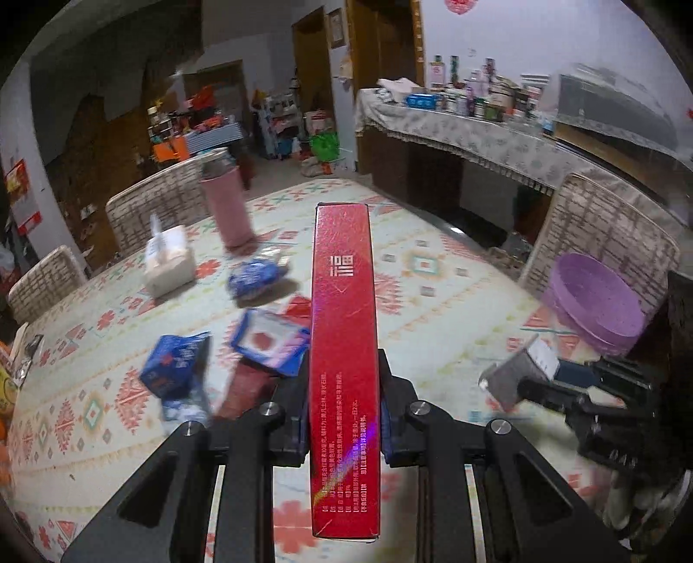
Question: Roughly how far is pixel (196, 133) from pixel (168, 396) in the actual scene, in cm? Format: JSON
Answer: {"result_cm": 292.3}

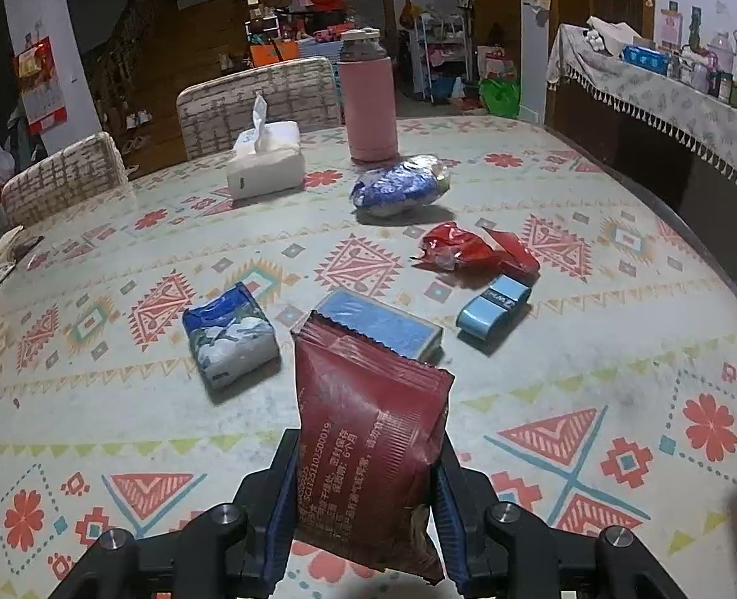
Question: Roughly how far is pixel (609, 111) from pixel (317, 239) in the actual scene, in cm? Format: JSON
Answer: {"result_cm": 146.6}

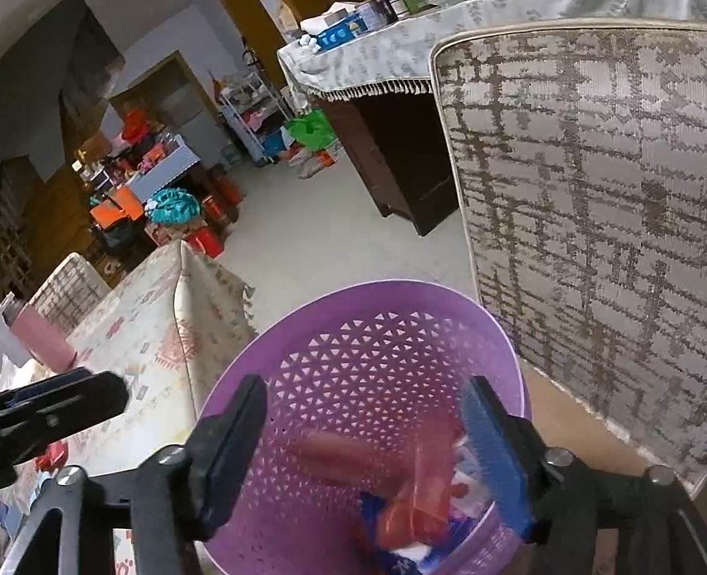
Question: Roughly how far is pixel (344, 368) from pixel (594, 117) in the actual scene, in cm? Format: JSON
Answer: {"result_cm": 28.9}

